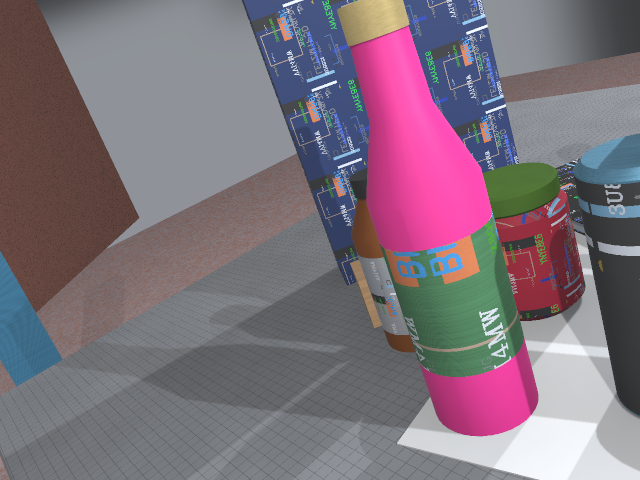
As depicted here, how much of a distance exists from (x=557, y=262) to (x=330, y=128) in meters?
0.23

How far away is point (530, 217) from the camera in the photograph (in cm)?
36.2

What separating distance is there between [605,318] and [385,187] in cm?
12.4

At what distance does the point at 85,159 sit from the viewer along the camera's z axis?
15.373ft

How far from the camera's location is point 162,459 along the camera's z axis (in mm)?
393

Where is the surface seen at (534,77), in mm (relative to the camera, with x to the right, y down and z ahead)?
(1908, -1445, 5085)

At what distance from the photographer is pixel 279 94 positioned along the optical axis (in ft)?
1.60

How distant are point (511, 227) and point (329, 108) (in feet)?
0.67

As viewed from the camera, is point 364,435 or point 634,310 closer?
point 634,310

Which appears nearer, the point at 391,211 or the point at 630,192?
the point at 630,192

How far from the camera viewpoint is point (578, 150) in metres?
0.68

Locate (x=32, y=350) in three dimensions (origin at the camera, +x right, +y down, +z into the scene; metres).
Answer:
(-0.814, 0.313, 1.620)

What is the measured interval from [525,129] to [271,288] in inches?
18.60

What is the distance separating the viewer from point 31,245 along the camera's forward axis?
373.5 centimetres

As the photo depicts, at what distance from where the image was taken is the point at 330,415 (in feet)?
1.23

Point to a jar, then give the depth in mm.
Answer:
(536,238), 365 mm

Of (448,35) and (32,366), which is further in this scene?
(32,366)

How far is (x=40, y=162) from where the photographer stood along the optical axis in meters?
4.09
